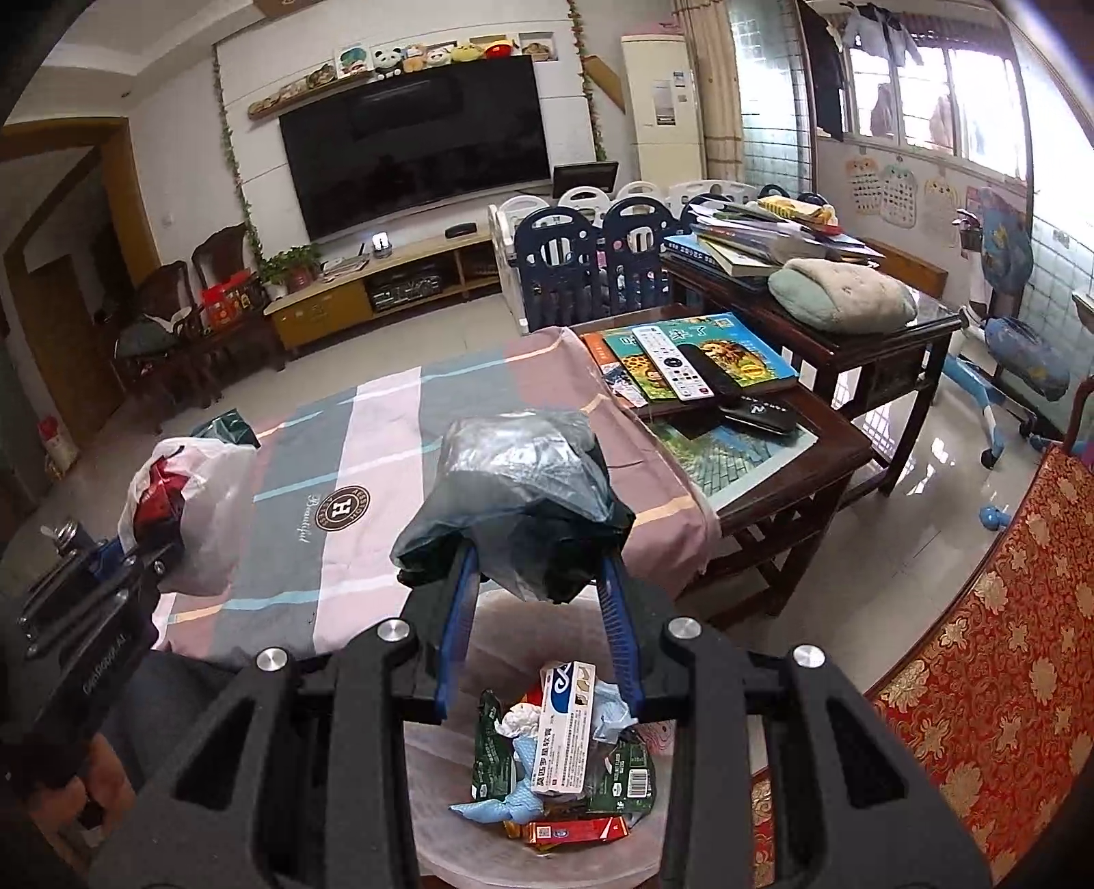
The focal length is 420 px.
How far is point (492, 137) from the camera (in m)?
2.22
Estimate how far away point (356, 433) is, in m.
0.63
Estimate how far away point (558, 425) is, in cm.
13.6
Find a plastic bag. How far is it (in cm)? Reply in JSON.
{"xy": [522, 485], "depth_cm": 11.5}
